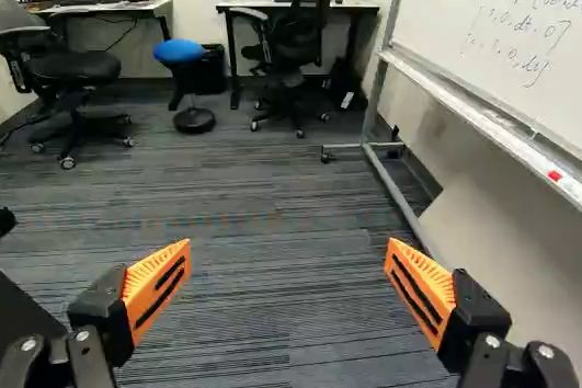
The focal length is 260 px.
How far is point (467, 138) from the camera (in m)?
1.197
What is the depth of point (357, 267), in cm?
113.6
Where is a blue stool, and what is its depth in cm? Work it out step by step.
Location: (180, 55)
Edges: (179, 40), (189, 132)
Size in the image = √((189 - 179)² + (132 - 40)²) = 93 px
Actual size ≈ 60.9 cm
Distance from the camera = focal length · actual size / size in the image = 260 · 60.9 / 93 = 170.3 cm
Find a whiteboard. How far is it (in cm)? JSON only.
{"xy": [511, 2], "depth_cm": 65.9}
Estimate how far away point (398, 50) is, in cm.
123.1
